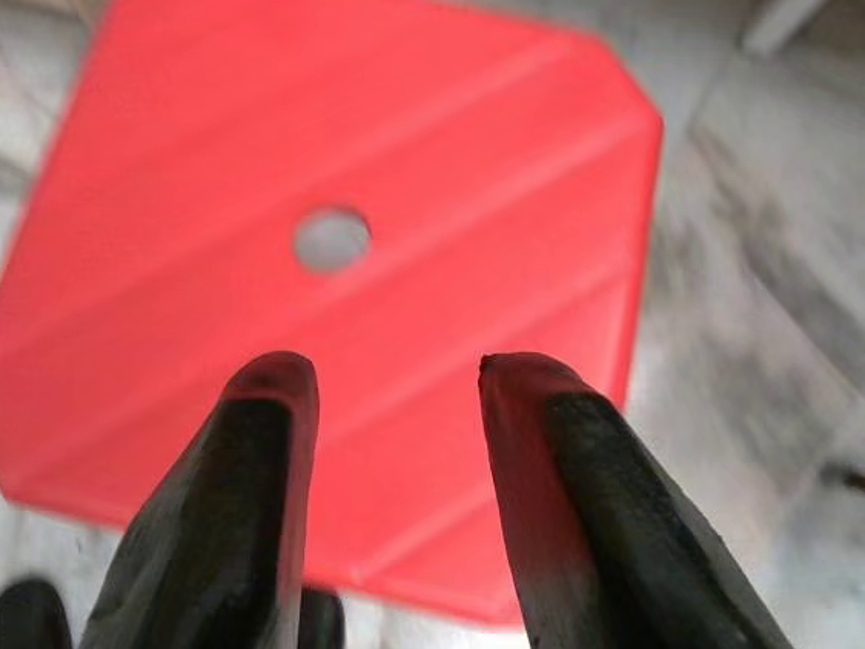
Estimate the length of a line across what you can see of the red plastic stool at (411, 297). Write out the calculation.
Real span: about 26.4 cm
Edges: (33, 194), (629, 357)
Apparent span = sqrt((629 - 33)^2 + (357 - 194)^2) = 618 px
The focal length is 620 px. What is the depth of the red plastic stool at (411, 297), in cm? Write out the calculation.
Distance = focal length * real span / apparent span = 620 * 26.4 / 618 = 26.5 cm
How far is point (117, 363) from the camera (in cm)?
25.0
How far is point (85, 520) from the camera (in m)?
0.24
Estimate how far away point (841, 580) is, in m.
0.65
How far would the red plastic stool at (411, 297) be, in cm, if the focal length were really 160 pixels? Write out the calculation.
Distance = focal length * real span / apparent span = 160 * 26.4 / 618 = 6.8 cm
